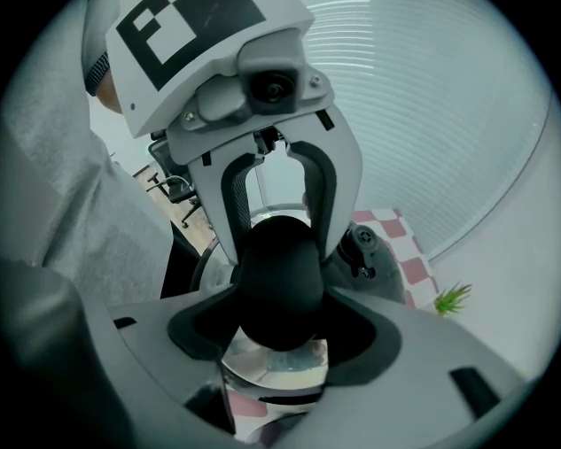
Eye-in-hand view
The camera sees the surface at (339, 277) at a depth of 4.6 inches.
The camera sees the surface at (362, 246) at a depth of 4.1 inches.
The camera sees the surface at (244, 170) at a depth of 3.4 inches.
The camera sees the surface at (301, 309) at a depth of 3.5 inches.
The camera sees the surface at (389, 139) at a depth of 11.0 inches.
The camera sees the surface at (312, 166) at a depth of 3.4 inches.
